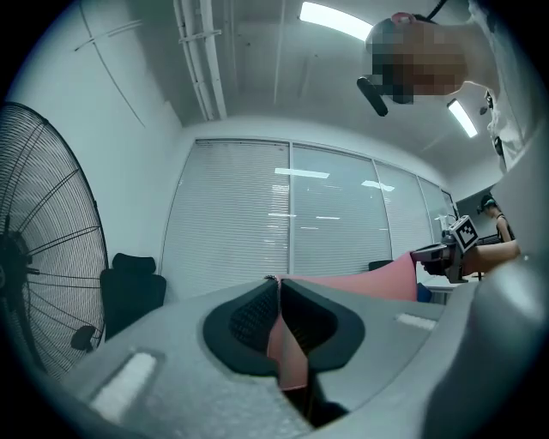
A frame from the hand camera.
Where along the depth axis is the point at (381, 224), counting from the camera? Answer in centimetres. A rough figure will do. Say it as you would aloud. one hundred fifteen centimetres
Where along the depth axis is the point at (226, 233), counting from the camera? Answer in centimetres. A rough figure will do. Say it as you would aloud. one hundred one centimetres
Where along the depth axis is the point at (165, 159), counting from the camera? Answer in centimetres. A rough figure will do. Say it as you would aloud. one hundred seven centimetres
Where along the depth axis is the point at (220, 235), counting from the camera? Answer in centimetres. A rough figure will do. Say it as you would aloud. one hundred centimetres
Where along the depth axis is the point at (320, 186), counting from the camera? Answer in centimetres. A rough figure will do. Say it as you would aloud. one hundred twenty centimetres
